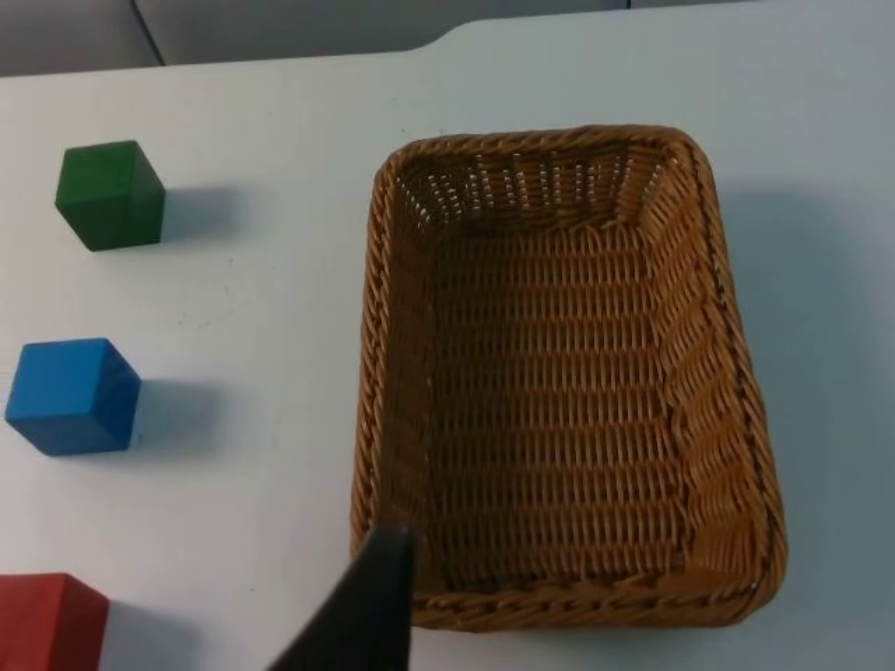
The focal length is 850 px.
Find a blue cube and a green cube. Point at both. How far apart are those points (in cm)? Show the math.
Blue cube: at (76, 387), depth ≈ 47.8 cm
Green cube: at (109, 195), depth ≈ 55.1 cm
Difference across the image ≈ 12.2 cm
Depth difference = 55.1 − 47.8 = 7.3 cm
Straight-line distance = √(difference across the image² + depth difference²) = √(12.2² + 7.3²) = 14.2 cm
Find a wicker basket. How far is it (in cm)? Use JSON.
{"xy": [561, 415], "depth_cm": 49.1}
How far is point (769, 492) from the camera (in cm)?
39.4
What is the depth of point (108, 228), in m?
0.573
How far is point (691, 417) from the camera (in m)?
0.463
